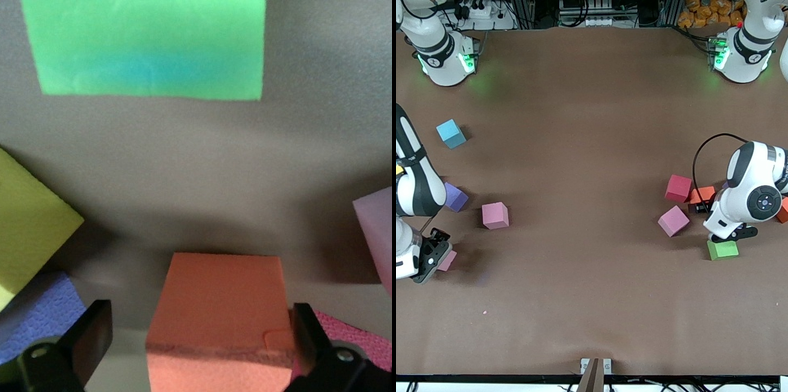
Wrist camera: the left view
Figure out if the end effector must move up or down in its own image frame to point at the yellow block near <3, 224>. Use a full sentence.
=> To line up on the yellow block near <3, 224>, the camera view shows the gripper should go up.
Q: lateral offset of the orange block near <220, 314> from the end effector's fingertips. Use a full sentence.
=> The side offset from the fingertips to the orange block near <220, 314> works out to 0.4 inches right.
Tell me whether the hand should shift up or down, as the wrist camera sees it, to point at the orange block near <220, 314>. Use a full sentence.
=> To point straight at the orange block near <220, 314>, the robot's hand shifts in its camera picture up.
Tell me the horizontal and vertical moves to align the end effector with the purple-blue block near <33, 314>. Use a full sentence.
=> To point right at the purple-blue block near <33, 314>, I need to shift 3.4 inches left and 0.2 inches up.
